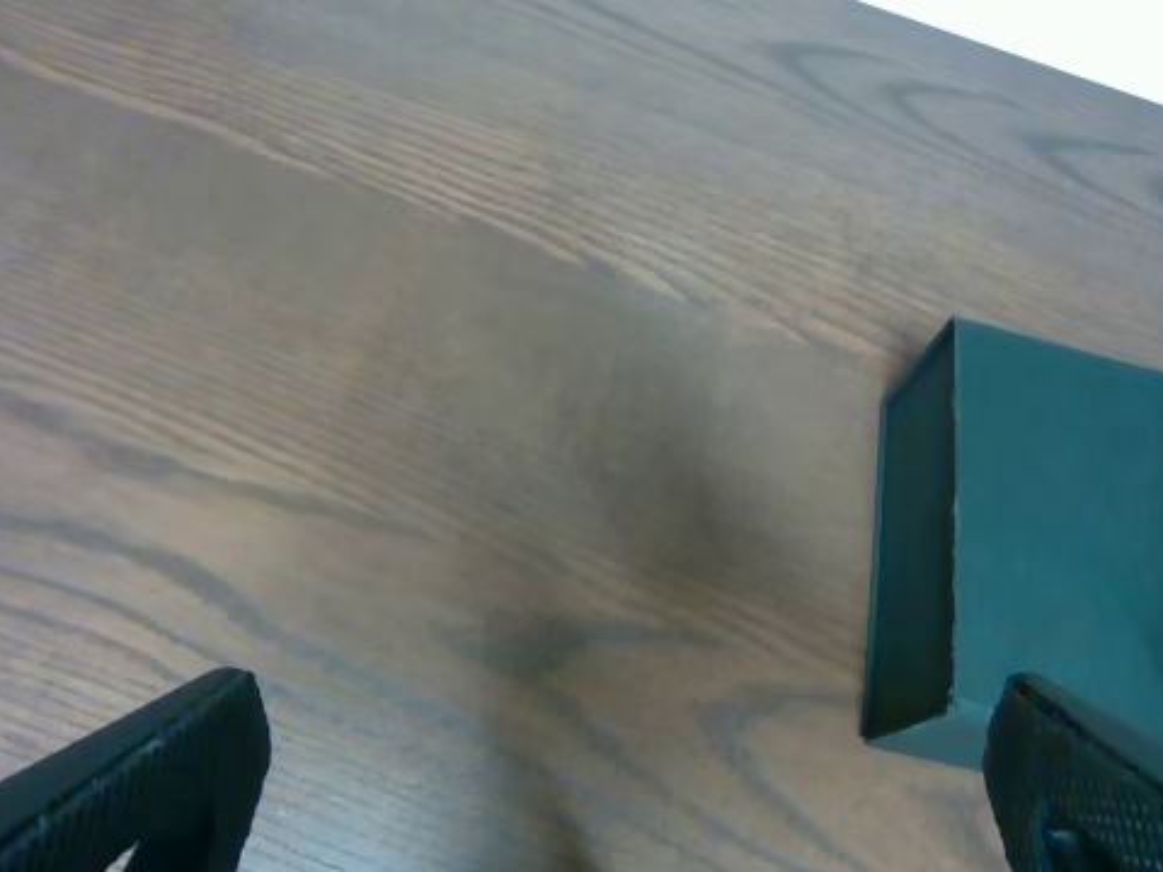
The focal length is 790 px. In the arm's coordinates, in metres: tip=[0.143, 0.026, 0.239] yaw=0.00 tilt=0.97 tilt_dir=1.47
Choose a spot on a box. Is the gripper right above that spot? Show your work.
Box: at (1130, 529)
Spot straight below the gripper: (519, 820)
Error right in the picture ~ 0.242 m
Error up in the picture ~ 0.111 m
Picture right, in the arm's axes = (cos(yaw), sin(yaw)) = (cos(0.00), sin(0.00)) = (1.000, 0.000)
Picture up, in the arm's axes = (-sin(yaw), cos(yaw)) = (0.000, 1.000)
Move = error right * picture right + error up * picture up = 0.242 * (1.000, 0.000) + 0.111 * (0.000, 1.000) = (0.242, 0.111) m
Goal = tip + move = (0.143, 0.026) + (0.242, 0.111) = (0.385, 0.137) m
Length of the move = sqrt(0.242**2 + 0.111**2) = 0.266 m
Lined up (within 0.02 m)? 0.266 >= 0.02, so no
